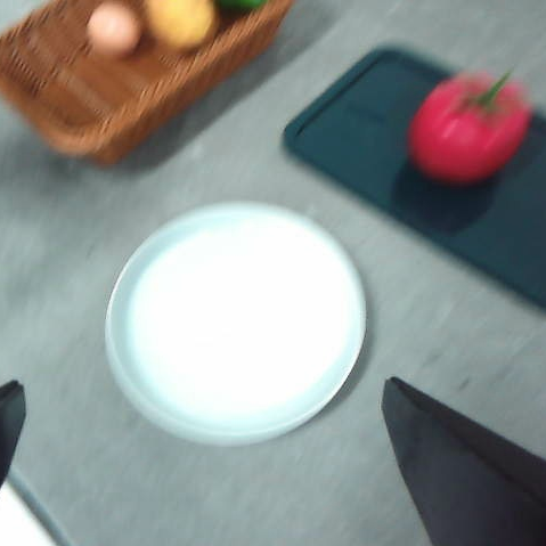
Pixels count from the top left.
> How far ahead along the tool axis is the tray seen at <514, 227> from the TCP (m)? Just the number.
0.266
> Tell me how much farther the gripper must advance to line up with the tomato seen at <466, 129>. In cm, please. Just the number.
26.8
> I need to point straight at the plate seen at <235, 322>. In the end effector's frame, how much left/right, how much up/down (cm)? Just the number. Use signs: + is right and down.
2.3, 10.2
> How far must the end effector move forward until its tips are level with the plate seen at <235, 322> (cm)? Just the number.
24.1
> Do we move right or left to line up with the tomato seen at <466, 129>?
right
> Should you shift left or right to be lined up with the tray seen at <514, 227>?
right
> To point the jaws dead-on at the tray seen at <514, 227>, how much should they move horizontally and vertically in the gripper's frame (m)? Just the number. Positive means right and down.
0.231, 0.036
